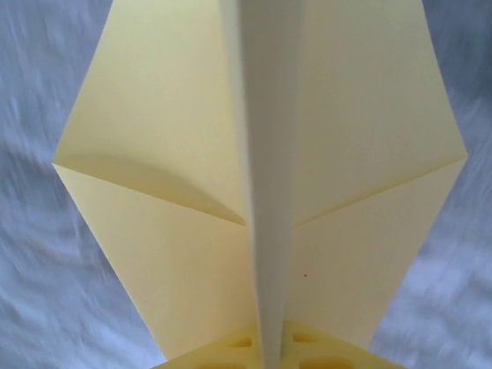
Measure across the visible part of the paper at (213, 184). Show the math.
Physical size ≈ 8.5 cm
Edges: (65, 184), (451, 184)
Apparent size = 451 - 65 = 386 px
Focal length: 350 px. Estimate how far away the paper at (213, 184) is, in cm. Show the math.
Depth = focal length · physical size / apparent size = 350 · 8.5 / 386 = 7.7 cm
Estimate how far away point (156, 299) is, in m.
0.08
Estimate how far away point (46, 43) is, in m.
0.15
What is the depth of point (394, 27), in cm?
7.3
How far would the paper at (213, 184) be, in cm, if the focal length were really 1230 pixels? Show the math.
Depth = focal length · physical size / apparent size = 1230 · 8.5 / 386 = 27.1 cm
